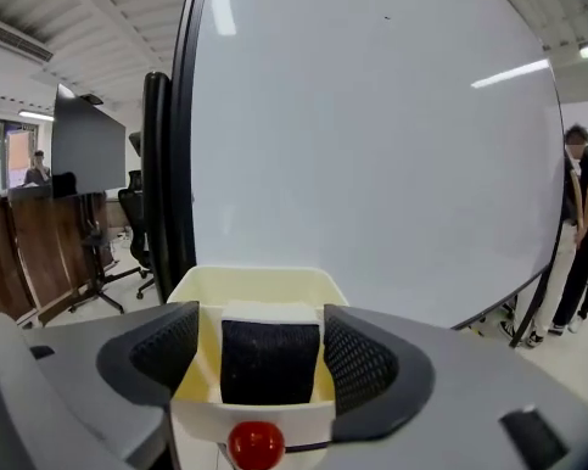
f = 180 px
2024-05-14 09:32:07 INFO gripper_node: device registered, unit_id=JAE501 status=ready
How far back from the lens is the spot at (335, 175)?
152 mm.
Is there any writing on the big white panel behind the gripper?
No, the panel has no writing on it.
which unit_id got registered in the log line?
The registered unit_id is JAE501.
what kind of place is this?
It looks like an indoor office or lab space with a large whiteboard and office chairs.
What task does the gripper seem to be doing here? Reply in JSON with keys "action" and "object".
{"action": "holding over or in a pale yellow container", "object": "white and black block-like item"}
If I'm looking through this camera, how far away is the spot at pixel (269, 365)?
97 mm.
